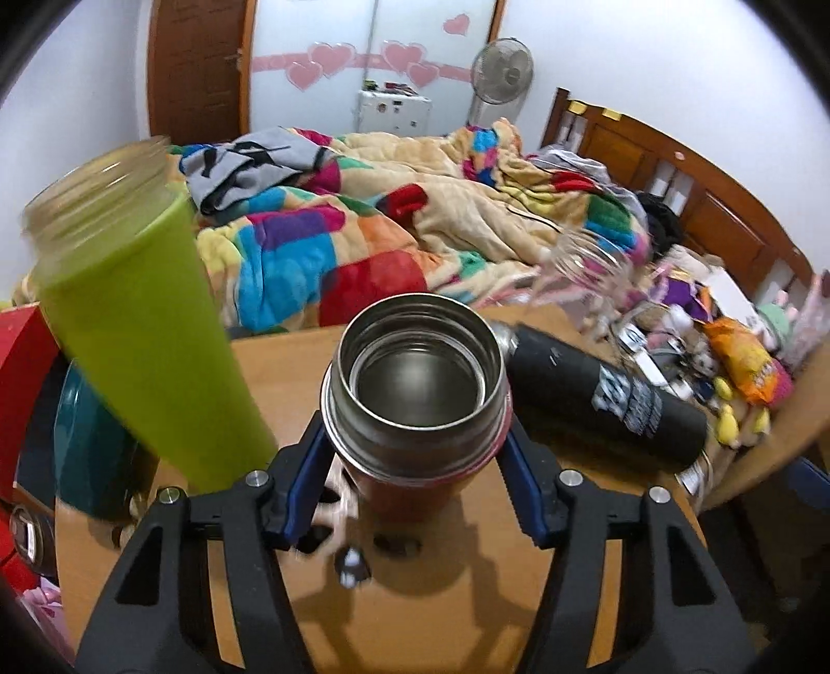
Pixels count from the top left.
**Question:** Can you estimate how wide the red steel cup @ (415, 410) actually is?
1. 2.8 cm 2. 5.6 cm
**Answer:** 2

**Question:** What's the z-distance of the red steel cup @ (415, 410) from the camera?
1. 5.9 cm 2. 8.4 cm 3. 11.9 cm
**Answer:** 3

